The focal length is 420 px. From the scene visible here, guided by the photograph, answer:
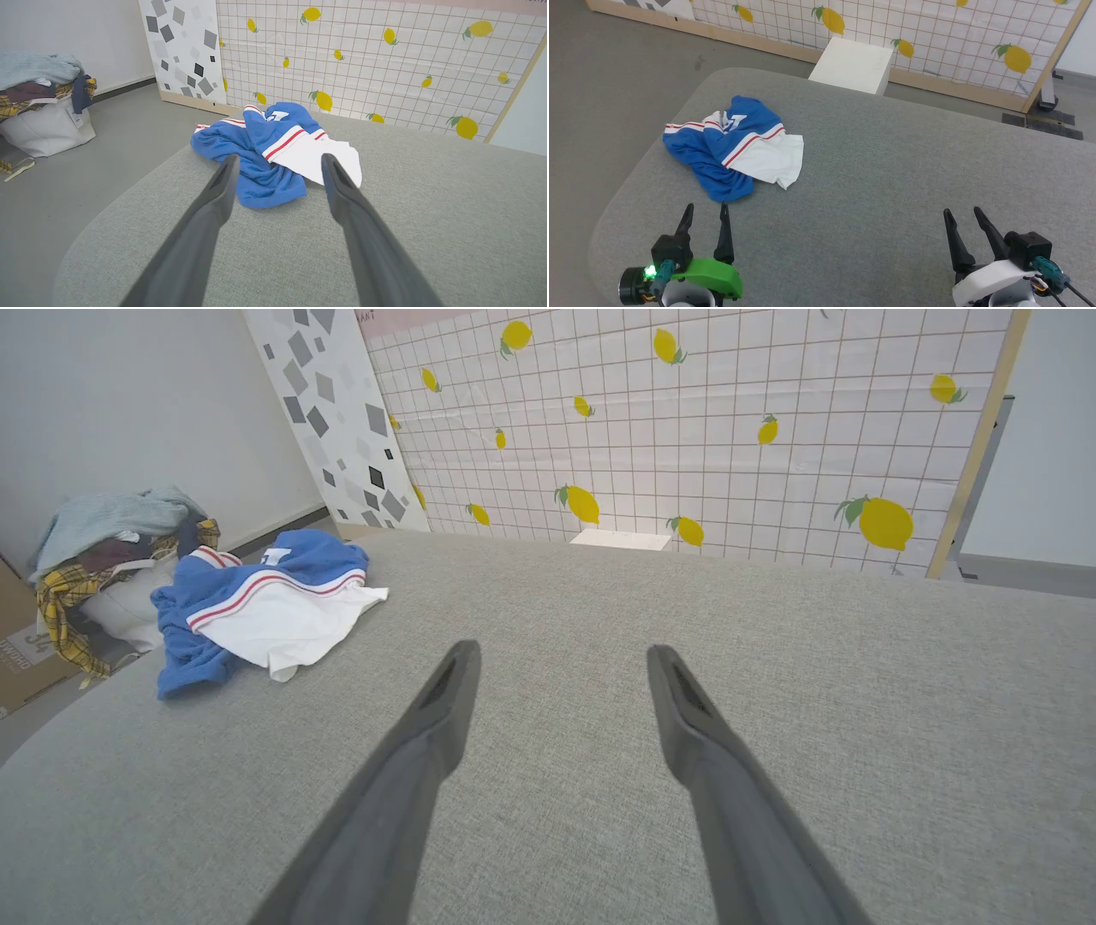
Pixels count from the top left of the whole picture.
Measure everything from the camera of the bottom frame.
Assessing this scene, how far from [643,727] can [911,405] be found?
715 millimetres

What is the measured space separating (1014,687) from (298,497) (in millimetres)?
2273

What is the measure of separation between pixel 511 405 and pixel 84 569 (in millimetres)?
1170

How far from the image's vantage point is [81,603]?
1.077 m

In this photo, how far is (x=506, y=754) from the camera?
0.233 metres

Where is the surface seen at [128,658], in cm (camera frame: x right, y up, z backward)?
(-124.7, -13.0, -120.8)

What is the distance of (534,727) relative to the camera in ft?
0.806

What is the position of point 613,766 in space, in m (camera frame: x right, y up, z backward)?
(0.034, -0.078, -0.216)

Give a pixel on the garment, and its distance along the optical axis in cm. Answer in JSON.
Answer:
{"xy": [257, 603], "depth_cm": 37.0}

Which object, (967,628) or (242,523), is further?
(242,523)

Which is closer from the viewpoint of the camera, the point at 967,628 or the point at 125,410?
the point at 967,628

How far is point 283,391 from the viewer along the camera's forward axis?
1355 mm

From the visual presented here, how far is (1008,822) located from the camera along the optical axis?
0.529 ft

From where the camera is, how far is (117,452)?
1373 millimetres

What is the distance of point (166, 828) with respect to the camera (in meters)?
0.245

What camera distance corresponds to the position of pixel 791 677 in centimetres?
24.5

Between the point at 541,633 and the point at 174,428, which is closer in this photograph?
the point at 541,633

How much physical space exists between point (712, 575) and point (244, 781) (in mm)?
372
